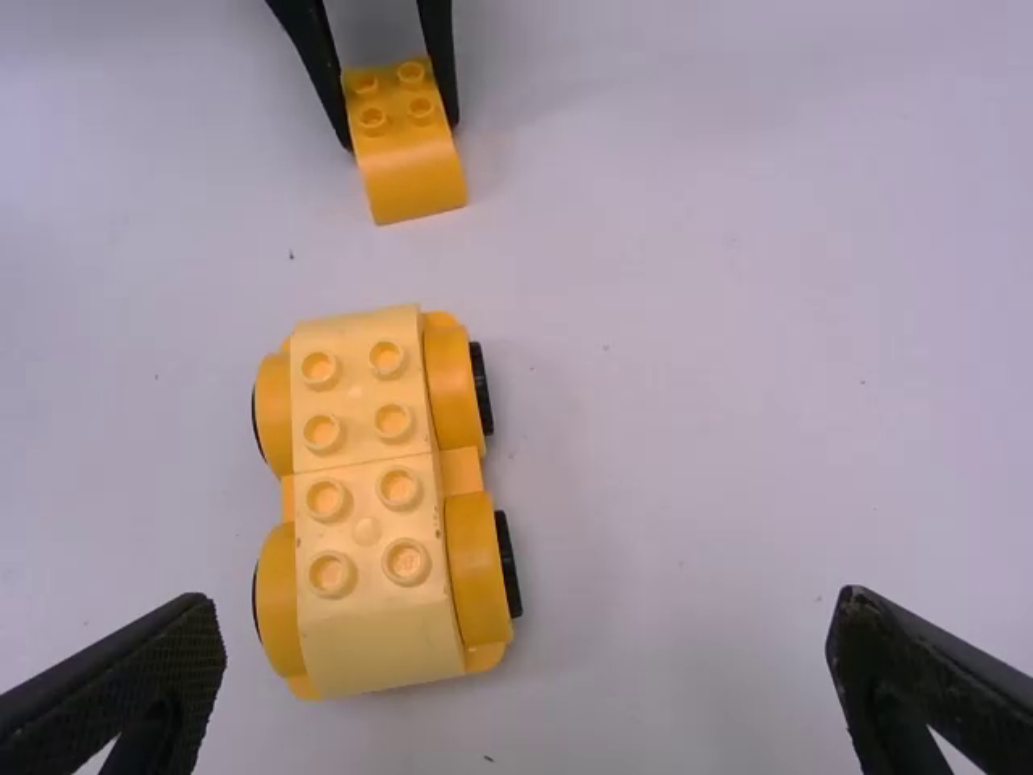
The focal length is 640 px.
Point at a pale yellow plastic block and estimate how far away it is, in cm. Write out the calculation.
Pixel: (360, 410)
Opposite edges: (291, 395), (424, 382)
Apparent span = √((424 − 291)² + (395 − 382)²) = 134 px
Real span ≈ 3.2 cm
Distance = focal length × real span ÷ apparent span = 640 × 3.2 ÷ 134 = 15.3 cm
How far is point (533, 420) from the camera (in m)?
0.186
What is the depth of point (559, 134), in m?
0.226
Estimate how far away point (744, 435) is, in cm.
18.3
